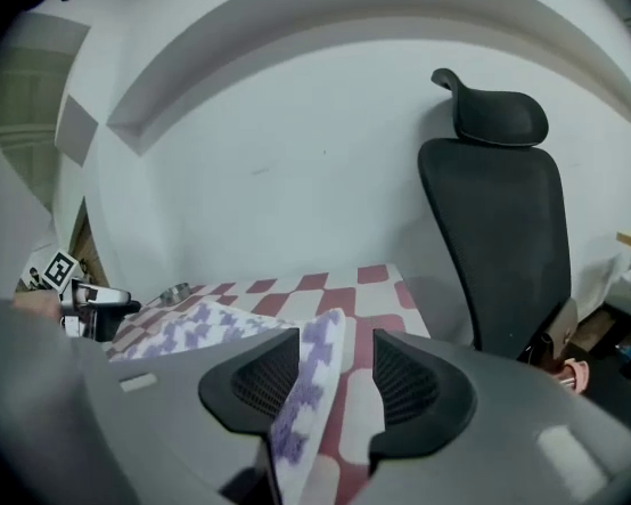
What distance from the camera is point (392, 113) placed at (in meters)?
0.307

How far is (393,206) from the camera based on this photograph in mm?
380

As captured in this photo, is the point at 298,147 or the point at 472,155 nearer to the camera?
the point at 472,155

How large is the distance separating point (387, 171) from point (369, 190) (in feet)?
0.208

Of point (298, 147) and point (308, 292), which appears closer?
point (308, 292)

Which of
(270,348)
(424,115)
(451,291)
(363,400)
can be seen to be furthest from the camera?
(451,291)

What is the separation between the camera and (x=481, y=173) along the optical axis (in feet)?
0.638

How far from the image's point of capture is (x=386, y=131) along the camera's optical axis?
0.325 m

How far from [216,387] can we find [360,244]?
16.39 inches

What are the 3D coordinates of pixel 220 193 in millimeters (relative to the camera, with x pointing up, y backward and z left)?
(174, -468, 286)

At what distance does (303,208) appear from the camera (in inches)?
16.93

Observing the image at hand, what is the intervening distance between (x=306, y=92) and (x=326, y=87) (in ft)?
0.162

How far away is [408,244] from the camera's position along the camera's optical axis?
1.317ft

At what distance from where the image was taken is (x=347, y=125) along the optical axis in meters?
0.340

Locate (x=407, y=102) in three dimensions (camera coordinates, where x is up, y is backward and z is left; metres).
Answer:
(0.353, -0.287, -0.207)

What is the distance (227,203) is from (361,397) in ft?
1.756

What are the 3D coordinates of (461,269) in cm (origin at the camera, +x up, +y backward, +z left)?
(-2.6, -19.4, -20.6)

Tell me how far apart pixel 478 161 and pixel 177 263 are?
968 millimetres

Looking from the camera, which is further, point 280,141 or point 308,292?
point 280,141

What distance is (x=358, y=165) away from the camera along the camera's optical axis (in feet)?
1.207

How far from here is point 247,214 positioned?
47.0cm

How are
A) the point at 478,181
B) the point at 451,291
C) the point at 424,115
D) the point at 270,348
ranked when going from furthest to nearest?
the point at 451,291 → the point at 424,115 → the point at 478,181 → the point at 270,348

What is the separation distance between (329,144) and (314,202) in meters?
0.146
